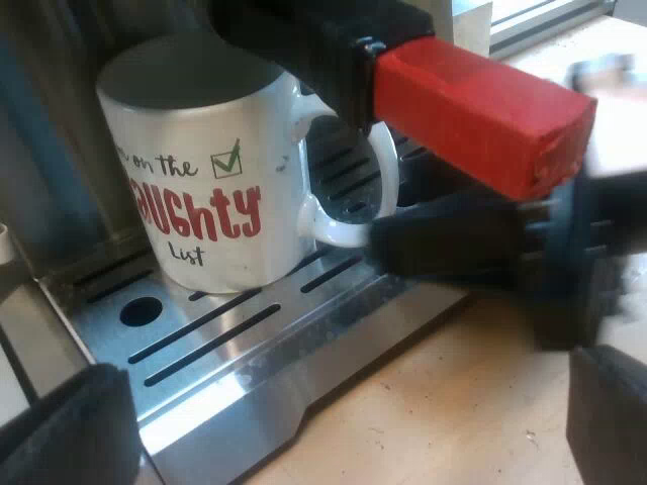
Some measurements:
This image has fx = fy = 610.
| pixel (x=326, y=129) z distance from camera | 38.5 centimetres. |
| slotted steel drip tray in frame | Yes. |
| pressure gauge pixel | Pressure gauge not found. |
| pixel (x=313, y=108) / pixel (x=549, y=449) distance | 17.9 centimetres. |
